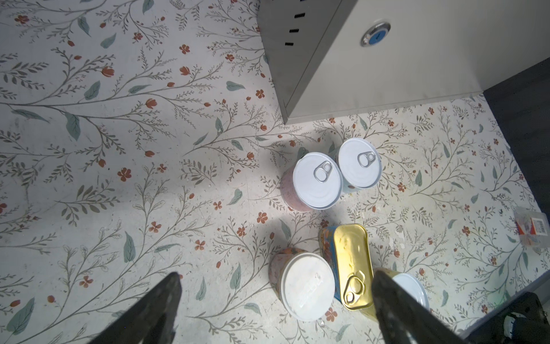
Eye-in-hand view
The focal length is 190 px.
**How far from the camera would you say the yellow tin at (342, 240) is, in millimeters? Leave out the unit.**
268

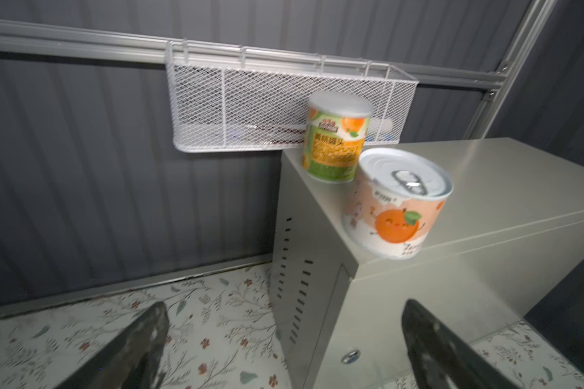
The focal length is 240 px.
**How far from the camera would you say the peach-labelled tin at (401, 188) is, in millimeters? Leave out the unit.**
178

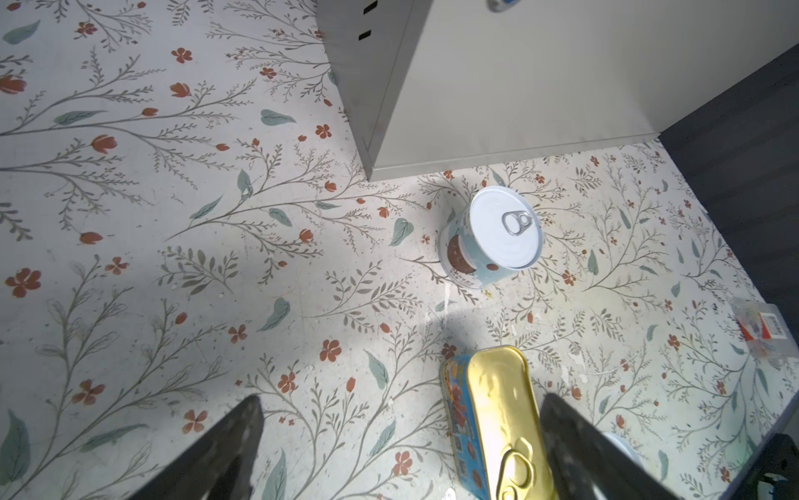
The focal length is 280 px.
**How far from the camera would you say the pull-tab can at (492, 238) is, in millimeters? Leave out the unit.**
235

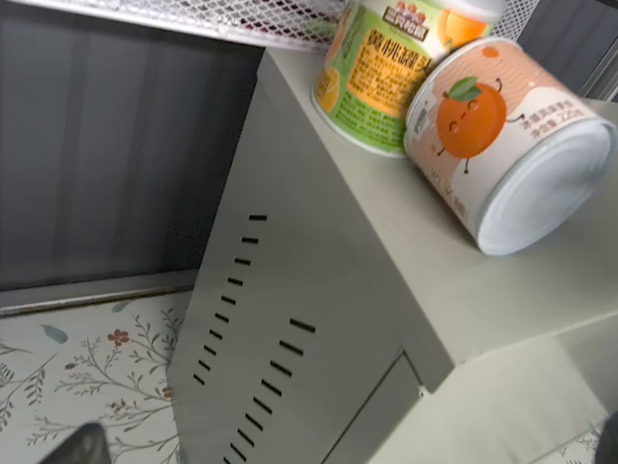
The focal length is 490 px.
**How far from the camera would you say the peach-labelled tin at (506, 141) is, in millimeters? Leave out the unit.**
196

